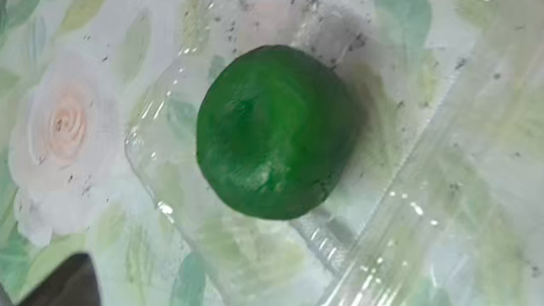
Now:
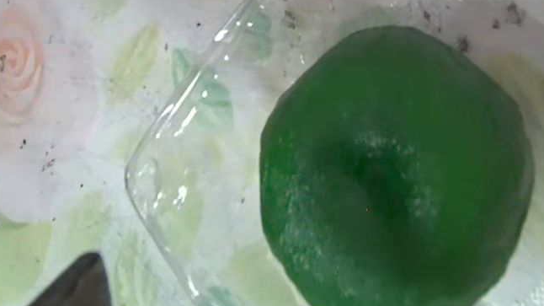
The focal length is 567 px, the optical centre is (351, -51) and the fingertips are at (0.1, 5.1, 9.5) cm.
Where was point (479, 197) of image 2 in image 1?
[302, 115]
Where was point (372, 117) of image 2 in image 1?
[252, 85]
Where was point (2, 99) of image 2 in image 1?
[58, 149]
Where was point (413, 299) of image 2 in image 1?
[267, 174]
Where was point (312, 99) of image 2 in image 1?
[223, 81]
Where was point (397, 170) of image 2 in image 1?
[262, 109]
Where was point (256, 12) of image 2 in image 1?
[217, 63]
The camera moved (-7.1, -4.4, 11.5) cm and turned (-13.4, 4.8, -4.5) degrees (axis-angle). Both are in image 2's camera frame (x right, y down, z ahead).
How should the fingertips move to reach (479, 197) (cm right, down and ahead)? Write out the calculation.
In image 1: (302, 115)
Lens distortion: small
Without the rotation = (302, 115) rotated by (13.4, -4.8, 4.5) degrees = (249, -27)
Parallax in x = 249 − 479 = -230 px
Pixels from centre = 249 − 351 = -102 px
Depth = (focal length × move right − pixels from centre × move ahead) / parallax = (567 × (-7.1) − (-102) × 11.5) / (-230) = (-4025.7 − (-1173)) / (-230) = -2852.7 / (-230) = 12.4 cm
Right of the camera ≈ 2.8 cm
Down from the camera ≈ 5.0 cm
From the fingertips = (right, down, depth) − fingertips = (2.8, 5.0, 12.4) − (0.1, 5.1, 9.5) = (2.7, -0.1, 2.9) cm
If I closed now, would that point be between the fingertips? no
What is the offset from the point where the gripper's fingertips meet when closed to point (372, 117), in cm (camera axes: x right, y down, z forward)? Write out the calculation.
In image 1: (252, 85)
Lens distortion: small
Without the rotation = (252, 85) rotated by (13.4, -4.8, 4.5) degrees = (200, -59)
Parallax in y = -59 − 117 = -176 px
Pixels from centre = -59 − (-51) = -8 px
Depth = (focal length × move down − pixels from centre × move ahead) / parallax = (567 × (-4.4) − (-8) × 11.5) / (-176) = (-2494.8 − (-92)) / (-176) = -2402.8 / (-176) = 13.7 cm
Right of the camera ≈ 0.5 cm
Down from the camera ≈ 3.7 cm
From the fingertips = (right, down, depth) − fingertips = (0.5, 3.7, 13.7) − (0.1, 5.1, 9.5) = (0.4, -1.4, 4.2) cm
If I closed now, would that point be between the fingertips? no
